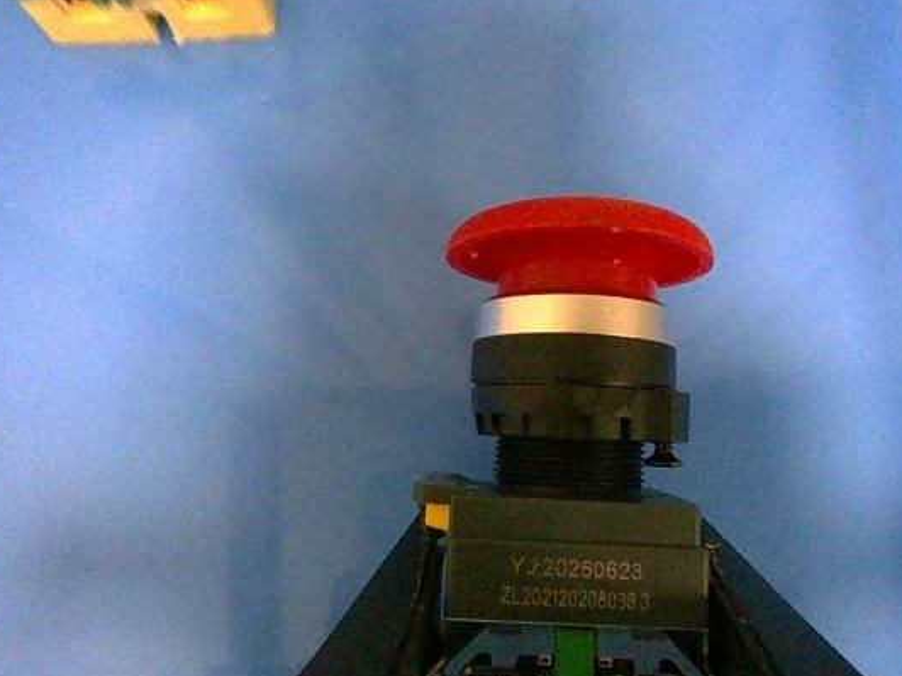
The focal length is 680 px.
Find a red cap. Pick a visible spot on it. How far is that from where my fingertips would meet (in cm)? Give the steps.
Where the fingertips would meet: pixel (550, 514), depth ≈ 10.2 cm
Red cap: pixel (584, 244), depth ≈ 8.5 cm
Forward = object depth - fingertip depth = 8.5 - 10.2 = -1.7 cm
Right of the fingertips ≈ 0.3 cm
Down from the fingertips ≈ -3.7 cm
Distance = √(forward² + right² + down²) = √((-1.7)² + 0.3² + (-3.7)²) = 4.1 cm
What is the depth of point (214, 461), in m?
0.12
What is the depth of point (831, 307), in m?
0.12
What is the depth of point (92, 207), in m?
0.12
